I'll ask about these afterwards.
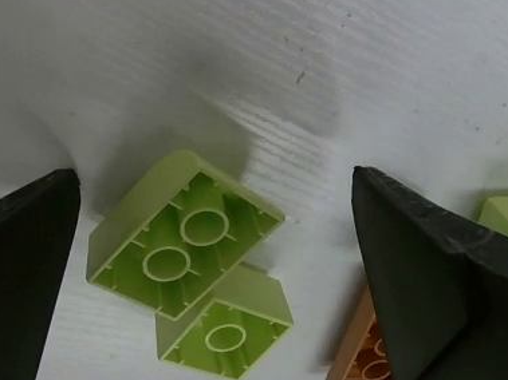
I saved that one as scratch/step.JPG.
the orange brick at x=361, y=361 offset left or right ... right: 2.2 inches
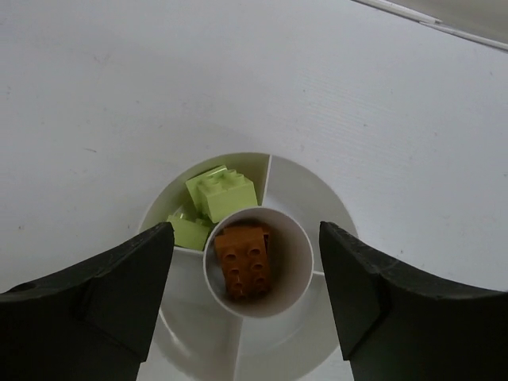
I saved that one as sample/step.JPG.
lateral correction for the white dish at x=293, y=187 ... right: 1.3 inches
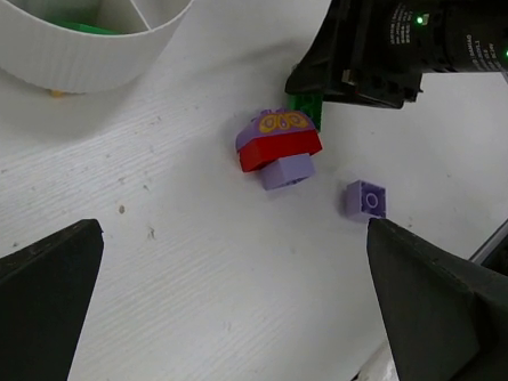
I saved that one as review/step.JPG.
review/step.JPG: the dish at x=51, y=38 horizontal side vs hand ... left
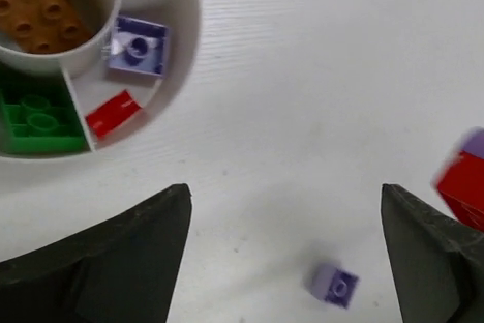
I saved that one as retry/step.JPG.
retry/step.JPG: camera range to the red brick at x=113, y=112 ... 9.4 inches
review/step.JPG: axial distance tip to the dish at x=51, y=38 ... 5.0 inches
